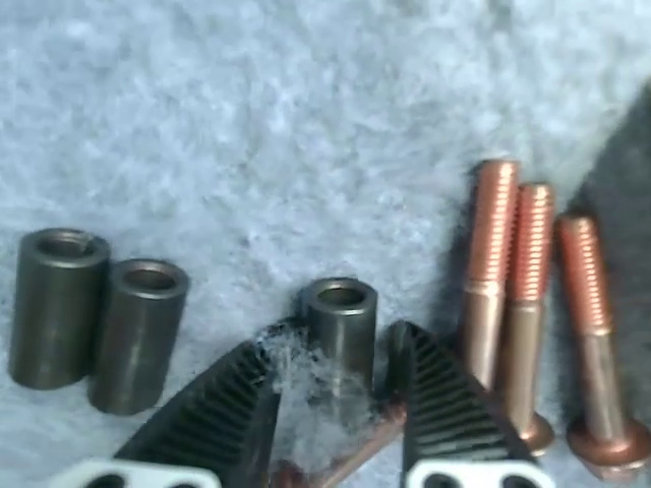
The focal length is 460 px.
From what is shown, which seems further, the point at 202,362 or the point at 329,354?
the point at 202,362

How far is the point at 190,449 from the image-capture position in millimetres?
81

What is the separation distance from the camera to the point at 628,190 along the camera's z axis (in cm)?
10.6

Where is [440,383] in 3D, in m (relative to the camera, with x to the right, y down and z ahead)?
(0.022, 0.029, 0.097)

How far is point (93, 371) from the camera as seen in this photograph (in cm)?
10.9

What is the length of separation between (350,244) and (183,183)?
4.1 cm

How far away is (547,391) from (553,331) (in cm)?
1.9

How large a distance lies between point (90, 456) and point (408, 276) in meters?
0.109

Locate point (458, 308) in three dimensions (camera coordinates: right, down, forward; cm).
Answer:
(3.1, 1.6, 11.8)

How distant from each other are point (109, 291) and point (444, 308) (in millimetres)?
79

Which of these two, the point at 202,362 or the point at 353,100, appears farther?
the point at 202,362

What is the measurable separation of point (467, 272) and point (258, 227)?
5.0 centimetres

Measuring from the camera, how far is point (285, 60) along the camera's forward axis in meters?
0.096

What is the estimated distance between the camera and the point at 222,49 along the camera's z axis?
3.74 inches

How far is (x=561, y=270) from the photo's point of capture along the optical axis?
112 mm

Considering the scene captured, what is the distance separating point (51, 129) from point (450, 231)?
93mm

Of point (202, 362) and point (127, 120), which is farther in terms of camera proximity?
point (202, 362)

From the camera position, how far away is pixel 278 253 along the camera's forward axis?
112 mm

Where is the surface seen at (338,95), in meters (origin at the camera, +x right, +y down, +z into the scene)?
(0.000, -0.032, 0.098)

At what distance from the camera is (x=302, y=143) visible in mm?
102

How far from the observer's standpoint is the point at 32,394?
0.419ft
